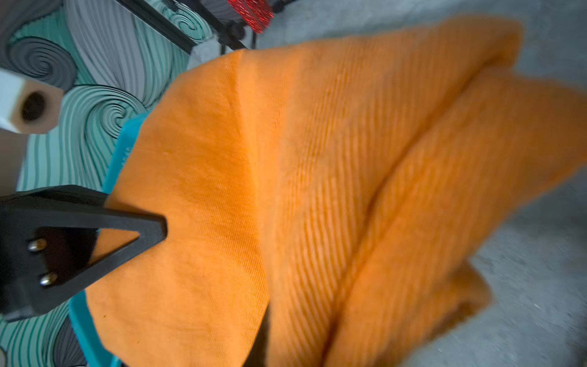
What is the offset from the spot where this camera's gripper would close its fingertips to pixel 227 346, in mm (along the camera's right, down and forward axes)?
(-43, 47, 35)

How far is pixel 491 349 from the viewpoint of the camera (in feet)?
0.49

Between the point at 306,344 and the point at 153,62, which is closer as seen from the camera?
the point at 306,344

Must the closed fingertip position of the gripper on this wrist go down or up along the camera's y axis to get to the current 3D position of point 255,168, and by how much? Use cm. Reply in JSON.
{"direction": "up", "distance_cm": 5.9}

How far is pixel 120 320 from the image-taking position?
0.16 metres

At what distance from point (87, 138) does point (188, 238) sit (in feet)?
1.99

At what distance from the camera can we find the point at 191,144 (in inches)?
6.40

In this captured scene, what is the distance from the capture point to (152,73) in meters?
0.62

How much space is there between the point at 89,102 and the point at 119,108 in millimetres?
62

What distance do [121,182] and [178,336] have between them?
0.377 ft

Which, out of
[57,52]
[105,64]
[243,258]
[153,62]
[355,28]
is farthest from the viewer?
[153,62]

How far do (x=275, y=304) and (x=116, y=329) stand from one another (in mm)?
182

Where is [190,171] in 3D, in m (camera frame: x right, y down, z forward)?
(-0.079, -0.008, 0.157)

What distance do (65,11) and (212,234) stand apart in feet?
2.32

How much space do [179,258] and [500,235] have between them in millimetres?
238

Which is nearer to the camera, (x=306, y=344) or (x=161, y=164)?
(x=306, y=344)

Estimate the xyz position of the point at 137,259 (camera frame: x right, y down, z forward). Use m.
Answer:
(-0.120, 0.055, 0.157)

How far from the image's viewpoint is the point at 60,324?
51.1cm

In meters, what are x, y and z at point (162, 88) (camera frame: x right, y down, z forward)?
(-0.406, -0.268, 0.630)

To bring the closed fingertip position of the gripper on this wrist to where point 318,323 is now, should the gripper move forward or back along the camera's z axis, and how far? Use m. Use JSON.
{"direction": "back", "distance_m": 0.032}

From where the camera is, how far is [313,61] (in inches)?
4.26

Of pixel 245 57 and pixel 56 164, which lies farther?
pixel 56 164

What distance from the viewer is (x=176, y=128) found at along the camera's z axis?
16.8 centimetres

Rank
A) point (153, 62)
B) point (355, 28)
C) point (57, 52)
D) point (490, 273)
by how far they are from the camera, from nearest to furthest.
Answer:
point (490, 273) < point (355, 28) < point (57, 52) < point (153, 62)

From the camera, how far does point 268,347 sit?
0.06 metres

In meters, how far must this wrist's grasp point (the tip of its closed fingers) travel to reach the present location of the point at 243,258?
0.05

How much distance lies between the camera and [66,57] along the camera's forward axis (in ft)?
1.59
